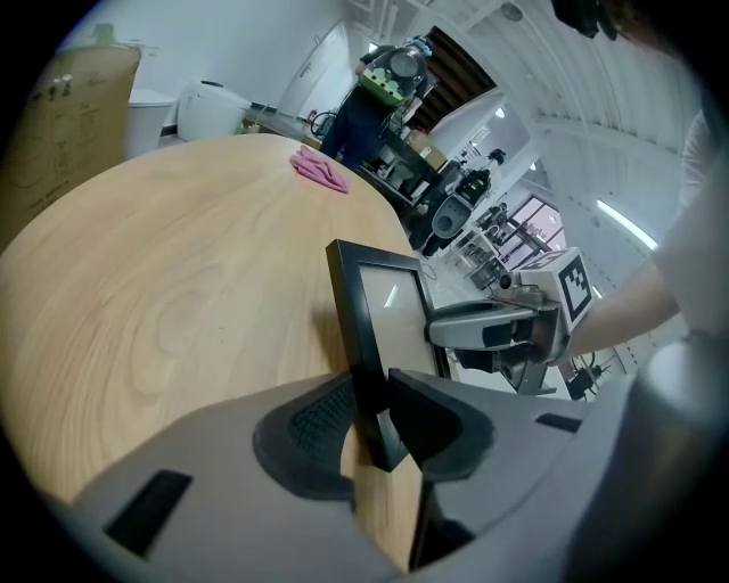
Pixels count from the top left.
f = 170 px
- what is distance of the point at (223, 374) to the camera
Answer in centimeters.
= 7.3
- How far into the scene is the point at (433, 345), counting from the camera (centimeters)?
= 15.5
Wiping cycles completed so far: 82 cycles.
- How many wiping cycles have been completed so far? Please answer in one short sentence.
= So far, 82 wiping cycles have been completed.
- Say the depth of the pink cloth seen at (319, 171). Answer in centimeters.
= 33.8
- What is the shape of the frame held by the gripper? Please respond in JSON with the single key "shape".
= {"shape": "rectangular"}
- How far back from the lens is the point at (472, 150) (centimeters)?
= 311.3
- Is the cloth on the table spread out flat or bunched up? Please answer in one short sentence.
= The cloth is bunched up.
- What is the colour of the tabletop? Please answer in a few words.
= Light wood brown
